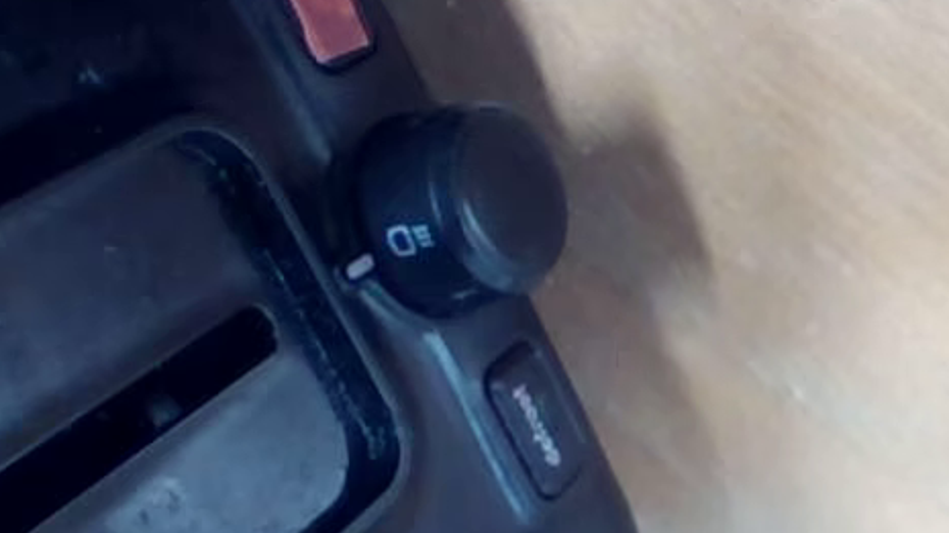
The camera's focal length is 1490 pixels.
Is the round knob small enough across to fit a 2 cm opening? True or false?

False.

the depth at the round knob? A rough figure will do. Tell me briefly.

It's 25 cm away.

